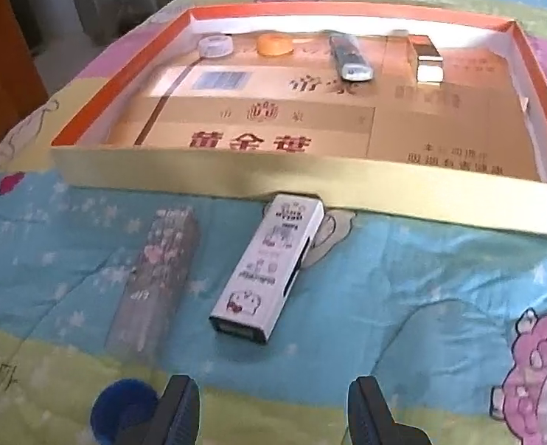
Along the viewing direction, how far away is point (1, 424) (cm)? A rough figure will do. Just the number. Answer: 16
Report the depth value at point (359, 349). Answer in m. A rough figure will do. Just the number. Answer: 0.17
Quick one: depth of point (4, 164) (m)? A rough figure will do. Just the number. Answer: 0.31
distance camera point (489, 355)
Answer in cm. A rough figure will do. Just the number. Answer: 16
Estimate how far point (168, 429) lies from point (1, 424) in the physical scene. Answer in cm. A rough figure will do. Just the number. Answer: 13
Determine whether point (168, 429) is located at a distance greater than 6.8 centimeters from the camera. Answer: yep
